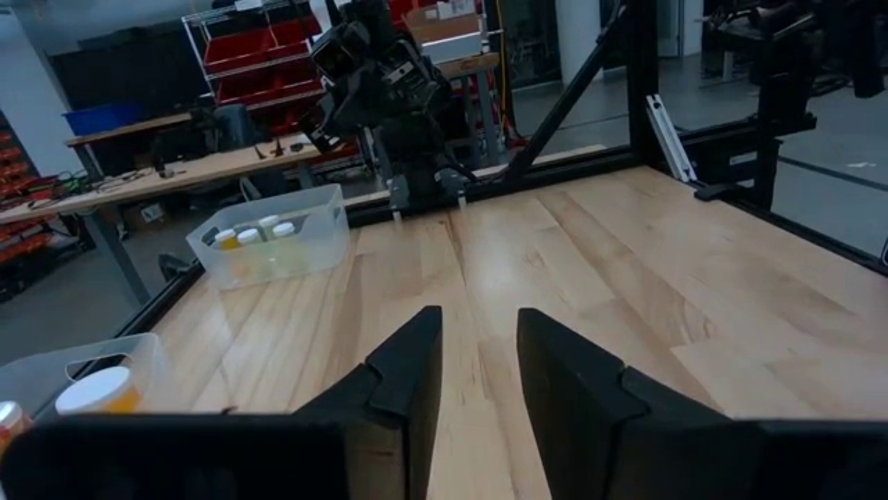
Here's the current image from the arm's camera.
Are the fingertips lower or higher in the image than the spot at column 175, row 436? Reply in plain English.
The fingertips are higher in the image.

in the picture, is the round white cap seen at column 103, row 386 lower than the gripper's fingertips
Yes.

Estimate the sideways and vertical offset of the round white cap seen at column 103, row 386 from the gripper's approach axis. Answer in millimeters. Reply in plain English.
Move 251 millimeters left and 137 millimeters down.

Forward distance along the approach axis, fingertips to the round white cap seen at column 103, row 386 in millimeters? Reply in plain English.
Roughly 162 millimeters ahead of the tips.

